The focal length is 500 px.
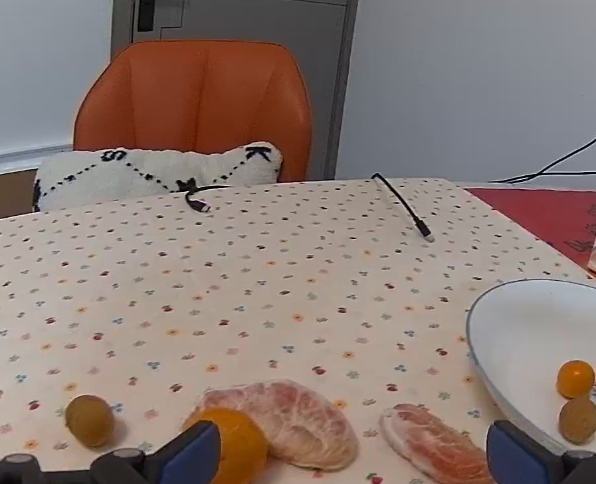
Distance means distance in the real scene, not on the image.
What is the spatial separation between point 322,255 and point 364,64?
1.501 metres

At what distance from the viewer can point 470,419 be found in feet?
0.867

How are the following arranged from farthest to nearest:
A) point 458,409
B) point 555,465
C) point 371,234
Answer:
point 371,234 → point 458,409 → point 555,465

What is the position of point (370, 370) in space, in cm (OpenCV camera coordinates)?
(4.5, 8.1, 30.4)

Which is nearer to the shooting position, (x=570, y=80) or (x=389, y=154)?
(x=570, y=80)

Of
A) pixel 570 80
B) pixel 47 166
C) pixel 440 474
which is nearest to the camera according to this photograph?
pixel 440 474

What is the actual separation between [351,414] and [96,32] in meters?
1.625

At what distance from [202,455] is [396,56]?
165.3 cm

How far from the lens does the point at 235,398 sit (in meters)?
0.248

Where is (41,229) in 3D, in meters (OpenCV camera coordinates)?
(-0.266, -0.021, 0.465)

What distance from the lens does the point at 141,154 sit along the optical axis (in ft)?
2.951

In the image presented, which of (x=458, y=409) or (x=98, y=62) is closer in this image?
(x=458, y=409)

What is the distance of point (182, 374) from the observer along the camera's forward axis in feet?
0.946

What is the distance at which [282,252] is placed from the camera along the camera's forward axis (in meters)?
0.444

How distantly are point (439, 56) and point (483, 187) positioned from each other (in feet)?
2.757

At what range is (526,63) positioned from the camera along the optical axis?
108.1 cm

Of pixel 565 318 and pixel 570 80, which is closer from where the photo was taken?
pixel 565 318

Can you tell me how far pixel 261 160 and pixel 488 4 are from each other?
31.46 inches

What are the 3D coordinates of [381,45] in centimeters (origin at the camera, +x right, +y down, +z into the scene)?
(27.8, -70.8, 165.0)

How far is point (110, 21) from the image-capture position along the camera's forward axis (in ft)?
4.842

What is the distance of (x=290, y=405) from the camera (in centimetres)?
24.6

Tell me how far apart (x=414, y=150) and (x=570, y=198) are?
2.777 ft

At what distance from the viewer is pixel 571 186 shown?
991 millimetres
